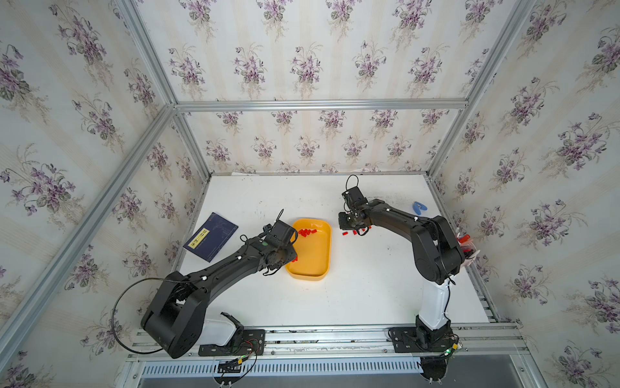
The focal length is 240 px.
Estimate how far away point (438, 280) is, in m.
0.532
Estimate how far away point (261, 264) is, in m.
0.594
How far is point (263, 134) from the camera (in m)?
1.098
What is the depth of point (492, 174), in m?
0.894
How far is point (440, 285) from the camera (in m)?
0.542
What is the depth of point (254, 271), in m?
0.584
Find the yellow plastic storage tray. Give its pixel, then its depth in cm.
(314, 263), 91.2 cm
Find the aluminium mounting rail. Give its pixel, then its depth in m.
(482, 340), 0.763 m
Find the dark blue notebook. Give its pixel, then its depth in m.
(212, 236), 0.982 m
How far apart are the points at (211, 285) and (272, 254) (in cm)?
18.9
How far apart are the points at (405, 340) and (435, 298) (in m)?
0.260
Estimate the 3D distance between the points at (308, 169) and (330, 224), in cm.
38.5
